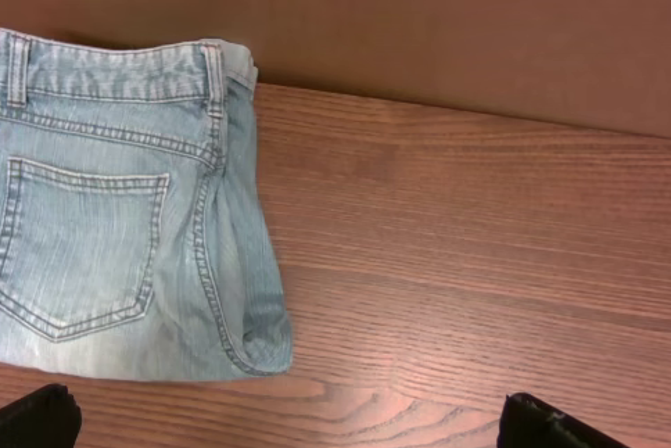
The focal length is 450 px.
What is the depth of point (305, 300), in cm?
35.7
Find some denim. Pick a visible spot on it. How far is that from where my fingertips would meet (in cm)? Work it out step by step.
Where the fingertips would meet: pixel (284, 410), depth ≈ 9.5 cm
Denim: pixel (107, 279), depth ≈ 33.4 cm
Forward = object depth − fingertip depth = 33.4 − 9.5 = 23.9 cm
Right of the fingertips ≈ -13.4 cm
Down from the fingertips ≈ -1.3 cm
Distance = √(forward² + right² + down²) = √(23.9² + (-13.4)² + (-1.3)²) = 27.4 cm
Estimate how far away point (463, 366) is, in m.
0.340
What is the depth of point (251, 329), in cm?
31.2
